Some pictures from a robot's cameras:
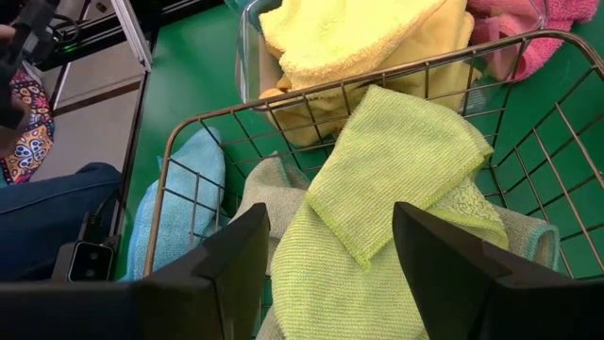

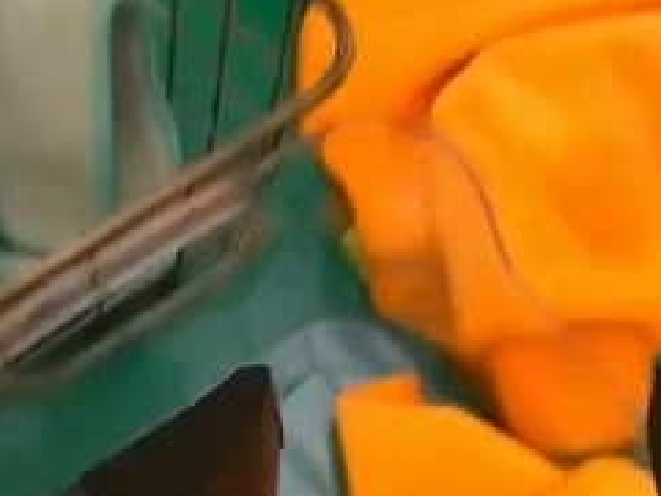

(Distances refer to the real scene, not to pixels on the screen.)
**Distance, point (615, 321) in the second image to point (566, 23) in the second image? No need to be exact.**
roughly 11 cm

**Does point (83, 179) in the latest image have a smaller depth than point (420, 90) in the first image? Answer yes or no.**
no

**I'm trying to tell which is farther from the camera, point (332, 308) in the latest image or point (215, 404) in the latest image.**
point (332, 308) in the latest image

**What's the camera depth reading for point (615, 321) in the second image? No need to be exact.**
roughly 28 cm

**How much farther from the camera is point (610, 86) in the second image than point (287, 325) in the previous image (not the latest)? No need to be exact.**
13 cm

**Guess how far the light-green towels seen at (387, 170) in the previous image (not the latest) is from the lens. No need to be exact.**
roughly 20 cm

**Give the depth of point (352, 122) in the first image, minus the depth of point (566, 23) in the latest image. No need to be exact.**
-10 cm

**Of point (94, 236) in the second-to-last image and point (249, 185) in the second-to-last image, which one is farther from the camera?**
point (94, 236) in the second-to-last image

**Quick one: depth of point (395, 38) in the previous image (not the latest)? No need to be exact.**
roughly 22 cm

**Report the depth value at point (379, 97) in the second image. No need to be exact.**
roughly 33 cm

